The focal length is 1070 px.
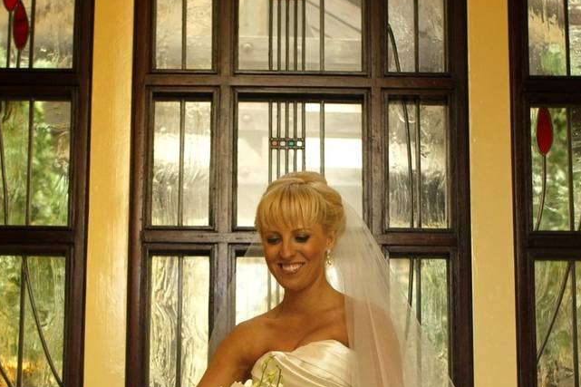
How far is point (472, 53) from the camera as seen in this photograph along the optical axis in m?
4.17

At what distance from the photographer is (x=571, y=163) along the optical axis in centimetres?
423

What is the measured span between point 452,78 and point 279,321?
4.51 feet

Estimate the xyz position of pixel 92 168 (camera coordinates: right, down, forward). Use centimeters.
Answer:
(-75, -10, 408)

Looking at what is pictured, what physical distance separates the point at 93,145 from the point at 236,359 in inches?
45.5

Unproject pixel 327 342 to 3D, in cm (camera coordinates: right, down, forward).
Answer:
(11, 45, 324)

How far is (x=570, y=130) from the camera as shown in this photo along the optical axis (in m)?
4.26

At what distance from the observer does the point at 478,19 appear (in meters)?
4.19

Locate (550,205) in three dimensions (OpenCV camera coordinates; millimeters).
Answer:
(1023, 46, 4199)

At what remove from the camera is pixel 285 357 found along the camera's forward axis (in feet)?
10.6

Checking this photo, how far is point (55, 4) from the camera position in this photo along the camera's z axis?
431cm

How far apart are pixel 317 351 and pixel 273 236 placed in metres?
0.38

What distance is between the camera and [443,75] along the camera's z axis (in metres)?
4.24

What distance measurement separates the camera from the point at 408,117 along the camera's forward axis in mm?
4281

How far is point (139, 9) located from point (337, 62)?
2.66 feet

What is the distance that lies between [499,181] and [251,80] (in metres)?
1.04

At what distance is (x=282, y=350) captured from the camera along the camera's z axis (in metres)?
3.32
